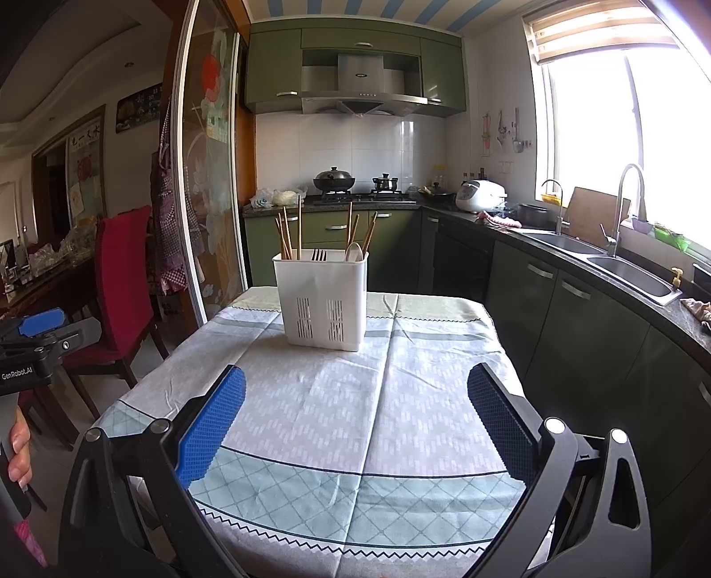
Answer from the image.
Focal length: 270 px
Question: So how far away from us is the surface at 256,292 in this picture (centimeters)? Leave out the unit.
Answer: 69.6

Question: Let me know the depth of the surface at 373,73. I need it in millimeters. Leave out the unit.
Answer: 1626

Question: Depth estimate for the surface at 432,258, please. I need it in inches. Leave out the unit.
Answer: 72.2

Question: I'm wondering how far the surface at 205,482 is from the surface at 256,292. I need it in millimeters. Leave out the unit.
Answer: 532

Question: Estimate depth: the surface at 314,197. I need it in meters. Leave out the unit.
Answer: 2.128

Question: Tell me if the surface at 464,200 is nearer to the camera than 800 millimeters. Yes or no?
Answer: No

